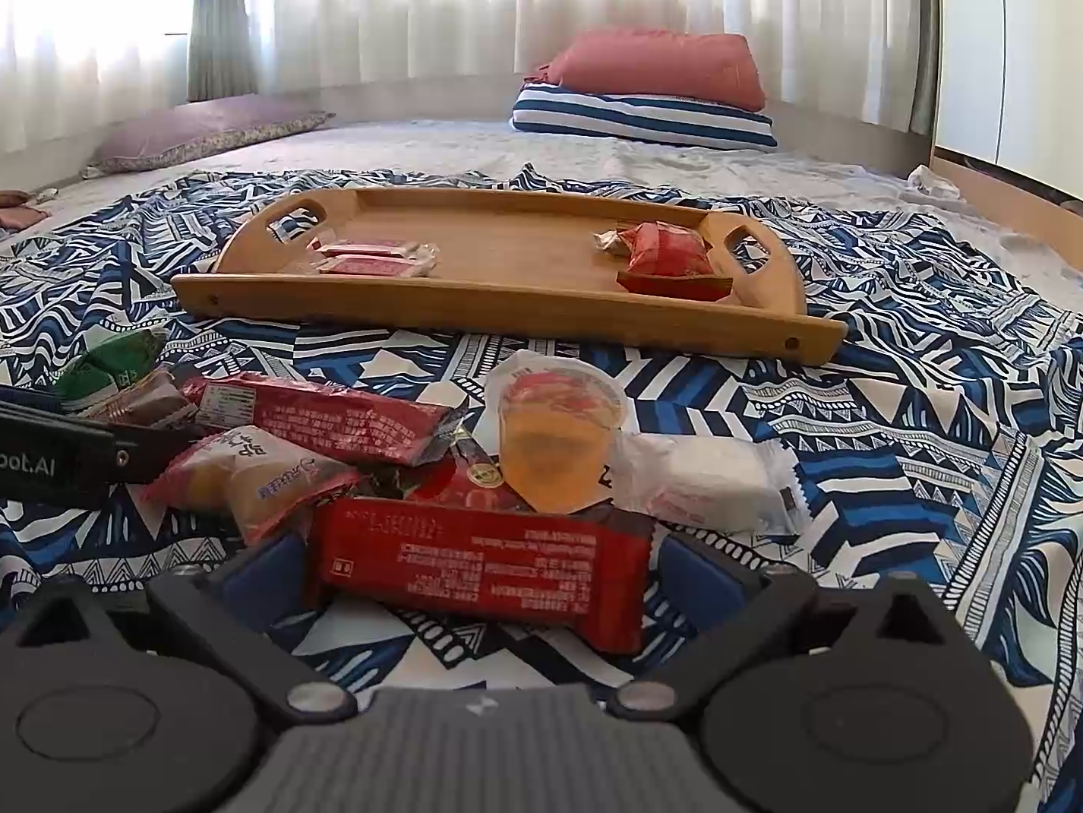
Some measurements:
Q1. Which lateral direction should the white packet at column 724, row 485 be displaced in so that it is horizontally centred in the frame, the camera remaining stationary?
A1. left

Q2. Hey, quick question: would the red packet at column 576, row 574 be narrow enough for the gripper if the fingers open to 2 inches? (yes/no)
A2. yes

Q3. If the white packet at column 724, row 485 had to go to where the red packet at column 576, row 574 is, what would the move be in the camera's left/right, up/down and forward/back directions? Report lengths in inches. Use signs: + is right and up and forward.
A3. [-2.0, -0.6, -1.1]

